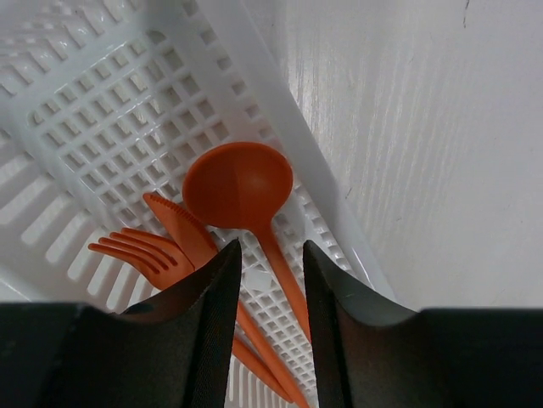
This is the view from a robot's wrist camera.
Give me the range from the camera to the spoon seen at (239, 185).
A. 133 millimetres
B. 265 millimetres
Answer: A
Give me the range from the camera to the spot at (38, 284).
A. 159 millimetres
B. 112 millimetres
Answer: B
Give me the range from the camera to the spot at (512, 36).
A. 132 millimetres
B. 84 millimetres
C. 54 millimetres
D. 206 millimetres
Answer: A
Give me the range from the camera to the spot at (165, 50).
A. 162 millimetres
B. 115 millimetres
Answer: B
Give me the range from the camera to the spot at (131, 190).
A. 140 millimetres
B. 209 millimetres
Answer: A
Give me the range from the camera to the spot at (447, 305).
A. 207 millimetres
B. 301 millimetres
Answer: A
